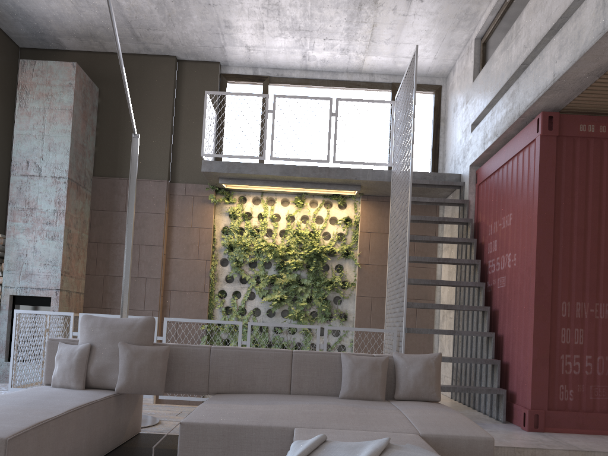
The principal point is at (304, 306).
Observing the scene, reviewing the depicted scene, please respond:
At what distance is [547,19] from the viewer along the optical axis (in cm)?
482

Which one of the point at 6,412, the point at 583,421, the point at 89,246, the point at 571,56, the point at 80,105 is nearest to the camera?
the point at 6,412

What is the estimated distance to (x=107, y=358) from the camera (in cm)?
372

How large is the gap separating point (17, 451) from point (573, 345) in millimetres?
4716

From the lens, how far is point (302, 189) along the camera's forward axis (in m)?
7.95

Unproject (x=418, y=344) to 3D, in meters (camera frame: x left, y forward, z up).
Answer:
(-1.76, 8.04, -0.58)

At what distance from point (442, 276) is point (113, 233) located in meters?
5.11

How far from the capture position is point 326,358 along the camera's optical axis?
3928mm

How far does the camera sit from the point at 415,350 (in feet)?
26.4

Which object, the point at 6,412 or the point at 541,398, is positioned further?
the point at 541,398

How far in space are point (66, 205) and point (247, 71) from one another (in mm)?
3566

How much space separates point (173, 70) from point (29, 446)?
283 inches

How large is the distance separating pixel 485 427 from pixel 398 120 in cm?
417

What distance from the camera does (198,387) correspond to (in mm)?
3917

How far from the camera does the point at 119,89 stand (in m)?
8.14

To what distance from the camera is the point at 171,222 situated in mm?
8154

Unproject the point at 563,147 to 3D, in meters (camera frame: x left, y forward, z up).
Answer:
(-2.54, 5.09, 1.55)

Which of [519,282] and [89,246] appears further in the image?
[89,246]

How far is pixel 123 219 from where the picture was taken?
26.4 ft

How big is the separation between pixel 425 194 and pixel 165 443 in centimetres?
562

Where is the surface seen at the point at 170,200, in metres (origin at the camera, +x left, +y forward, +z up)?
(2.09, 8.17, 1.66)

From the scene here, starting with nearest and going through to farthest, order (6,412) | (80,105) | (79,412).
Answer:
(6,412)
(79,412)
(80,105)

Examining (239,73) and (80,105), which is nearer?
(80,105)
